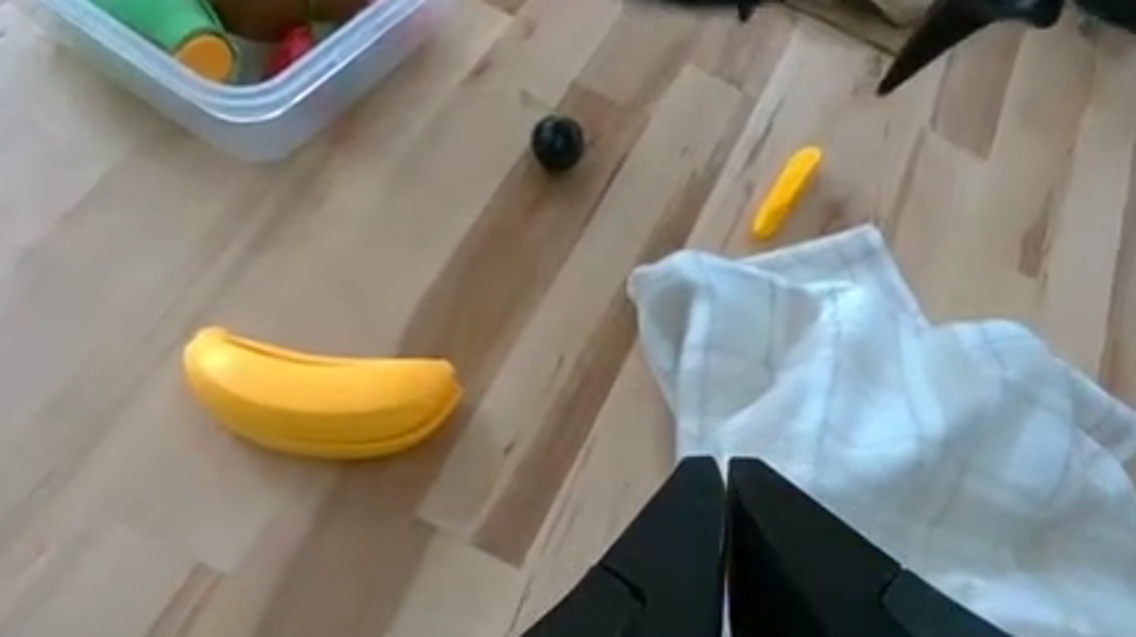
[request] What would the banana @ column 319, row 407 measure tip to tip? Give it in centimeters.
[reply] 8.9 cm
[request] For a two-finger grasp, how wide is the banana @ column 319, row 407? Give it in centimeters.
[reply] 3.5 cm
[request] Which one is farther, camera-wise: the banana @ column 319, row 407 or the small round black berry @ column 556, row 141?
[reply] The small round black berry
[request] Any idea how far the small round black berry @ column 556, row 141 is from the banana @ column 319, row 407? Give it in centimeters.
[reply] 16.4 cm
